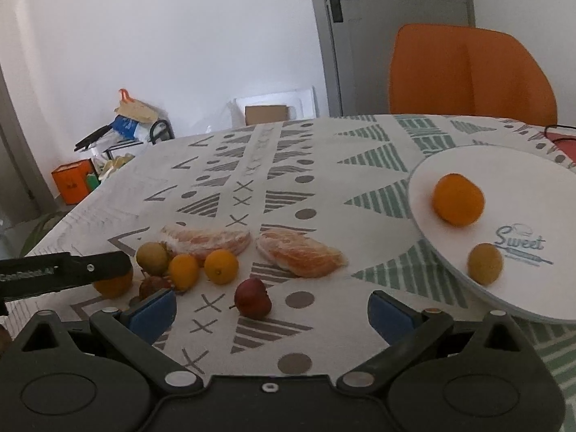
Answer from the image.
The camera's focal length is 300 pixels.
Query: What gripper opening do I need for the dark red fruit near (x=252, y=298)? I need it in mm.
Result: 21 millimetres
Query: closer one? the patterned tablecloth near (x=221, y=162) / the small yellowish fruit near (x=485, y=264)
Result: the small yellowish fruit
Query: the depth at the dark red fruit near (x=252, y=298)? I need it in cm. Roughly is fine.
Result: 18 centimetres
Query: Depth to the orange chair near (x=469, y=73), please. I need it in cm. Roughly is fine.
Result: 57 centimetres
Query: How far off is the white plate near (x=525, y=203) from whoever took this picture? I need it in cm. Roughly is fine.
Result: 20 centimetres
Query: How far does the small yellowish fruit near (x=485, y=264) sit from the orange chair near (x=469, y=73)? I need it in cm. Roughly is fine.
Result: 67 centimetres
